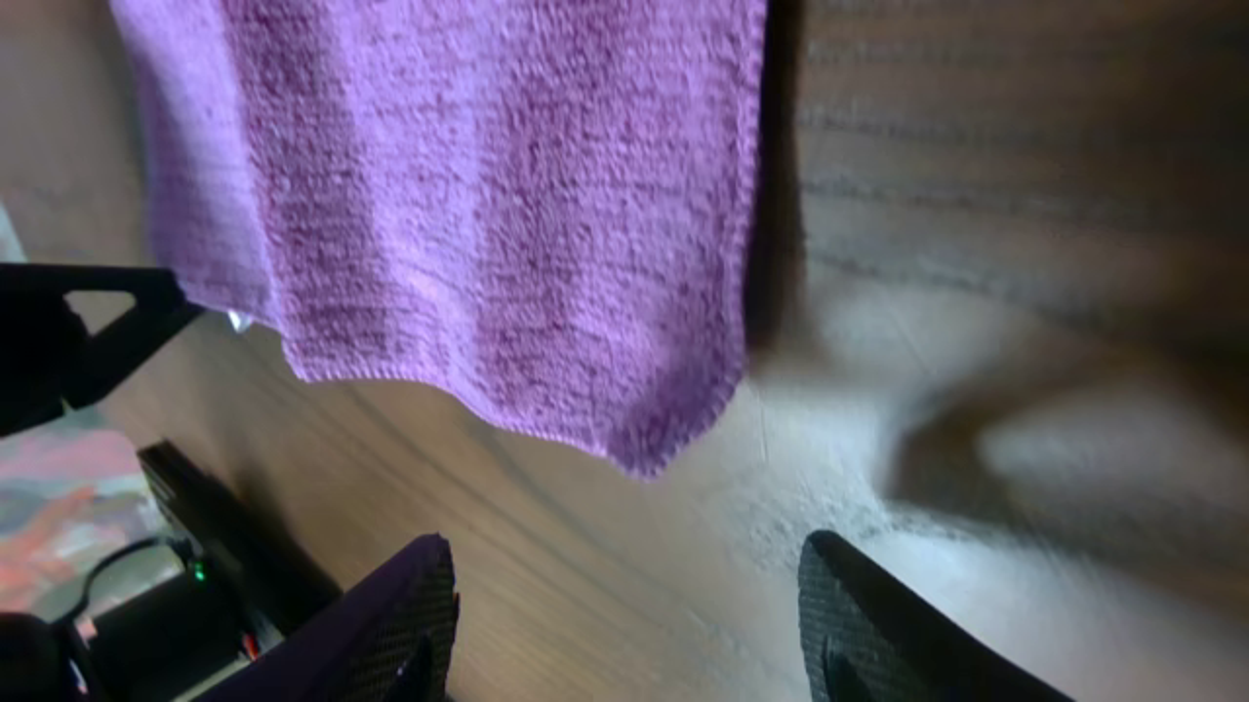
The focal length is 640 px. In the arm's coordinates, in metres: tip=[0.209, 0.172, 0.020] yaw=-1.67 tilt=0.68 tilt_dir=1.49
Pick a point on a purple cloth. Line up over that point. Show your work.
Purple cloth: pixel (453, 168)
Spot straight below the gripper: (736, 472)
Error right in the image ≈ -0.070 m
Error up in the image ≈ 0.048 m
Image right, in the arm's axes = (cos(yaw), sin(yaw)) = (cos(-1.67), sin(-1.67)) = (-0.099, -0.995)
Image up, in the arm's axes = (-sin(yaw), cos(yaw)) = (0.995, -0.099)
Move = error right * image right + error up * image up = -0.070 * (-0.099, -0.995) + 0.048 * (0.995, -0.099) = (0.055, 0.065) m
Target = tip + move = (0.209, 0.172) + (0.055, 0.065) = (0.264, 0.237) m
Distance to move = sqrt(0.055^2 + 0.065^2) = 0.085 m
Lined up already (within 0.02 m)? 0.085 >= 0.02, so no
